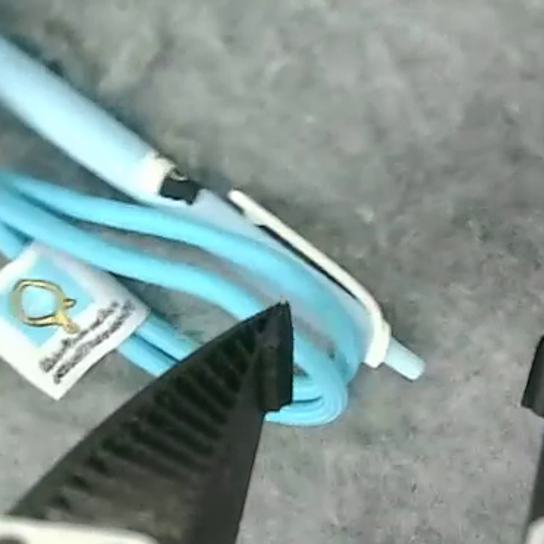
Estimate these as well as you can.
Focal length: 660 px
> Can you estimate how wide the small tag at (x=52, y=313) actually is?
1 inch
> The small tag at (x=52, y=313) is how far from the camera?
6 inches
